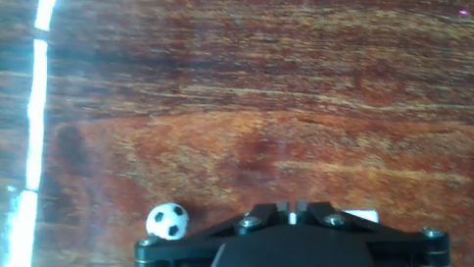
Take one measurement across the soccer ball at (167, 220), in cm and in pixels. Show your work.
Actual size ≈ 3.5 cm
Endpoints: (148, 216), (186, 225)
Apparent size = √((186 − 148)² + (225 − 216)²) = 39 px
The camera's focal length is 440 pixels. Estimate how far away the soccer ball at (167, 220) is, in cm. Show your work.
Distance from the camera = focal length × actual size ÷ apparent size = 440 × 3.5 ÷ 39 = 39.5 cm
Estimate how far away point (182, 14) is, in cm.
42.5
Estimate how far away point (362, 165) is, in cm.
42.6
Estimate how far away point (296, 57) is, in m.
0.424
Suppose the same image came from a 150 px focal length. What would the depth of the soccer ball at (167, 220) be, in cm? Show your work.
Distance from the camera = focal length × actual size ÷ apparent size = 150 × 3.5 ÷ 39 = 13.5 cm
